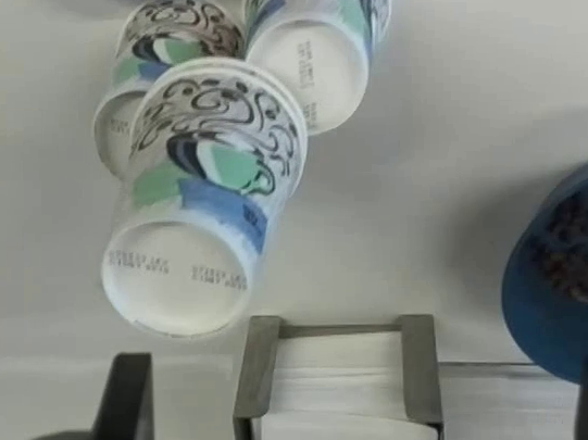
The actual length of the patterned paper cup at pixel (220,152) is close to 12.9 cm.
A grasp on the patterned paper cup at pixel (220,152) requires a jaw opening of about 6.9 cm.
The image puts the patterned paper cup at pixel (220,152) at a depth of 32.8 cm.
